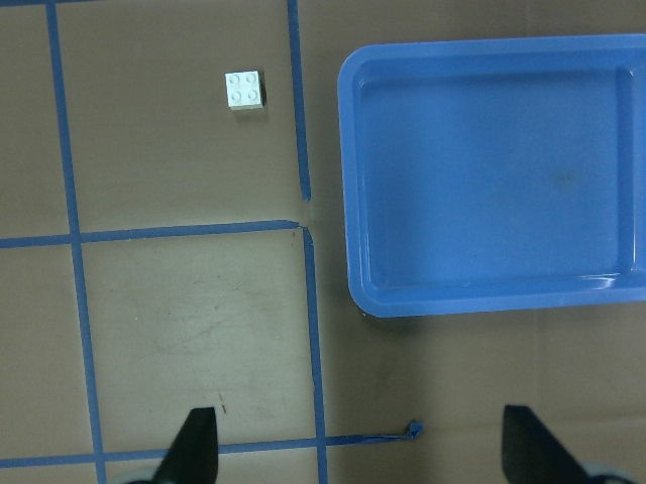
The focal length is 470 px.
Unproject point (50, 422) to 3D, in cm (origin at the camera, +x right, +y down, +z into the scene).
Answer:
(-30.1, 19.8, 50.6)

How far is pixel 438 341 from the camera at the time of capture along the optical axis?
506mm

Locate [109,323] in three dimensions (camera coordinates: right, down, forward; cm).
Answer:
(-23.3, 8.8, 49.8)

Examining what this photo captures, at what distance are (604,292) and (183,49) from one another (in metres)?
0.496

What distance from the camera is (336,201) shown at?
492 mm

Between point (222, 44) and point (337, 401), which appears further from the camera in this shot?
point (337, 401)

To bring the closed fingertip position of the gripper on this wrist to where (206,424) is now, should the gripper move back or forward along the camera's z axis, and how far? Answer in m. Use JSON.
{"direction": "back", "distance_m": 0.028}

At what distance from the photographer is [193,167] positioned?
48.7 centimetres

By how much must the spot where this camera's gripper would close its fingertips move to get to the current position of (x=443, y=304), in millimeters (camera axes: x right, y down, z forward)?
(105, 5, 311)

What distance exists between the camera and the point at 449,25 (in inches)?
18.85

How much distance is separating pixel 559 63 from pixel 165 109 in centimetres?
40.7

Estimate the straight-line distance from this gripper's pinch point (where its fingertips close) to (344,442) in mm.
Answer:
390

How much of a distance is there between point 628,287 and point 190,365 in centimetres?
46.4

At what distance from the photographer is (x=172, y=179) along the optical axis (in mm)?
487

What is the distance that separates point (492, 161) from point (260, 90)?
0.249m

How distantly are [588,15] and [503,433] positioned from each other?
1.622 feet

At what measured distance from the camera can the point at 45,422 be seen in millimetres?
506

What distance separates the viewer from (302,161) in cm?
48.8

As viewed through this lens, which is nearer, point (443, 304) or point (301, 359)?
point (443, 304)

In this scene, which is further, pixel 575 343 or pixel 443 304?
pixel 575 343

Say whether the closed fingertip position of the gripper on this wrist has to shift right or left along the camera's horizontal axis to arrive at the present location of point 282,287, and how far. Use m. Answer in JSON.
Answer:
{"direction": "left", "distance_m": 0.060}

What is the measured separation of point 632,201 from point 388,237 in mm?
262

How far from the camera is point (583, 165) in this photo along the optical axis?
1.608 feet

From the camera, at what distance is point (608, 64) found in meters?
0.477

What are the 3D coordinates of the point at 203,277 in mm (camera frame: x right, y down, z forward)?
(-132, 39, 496)
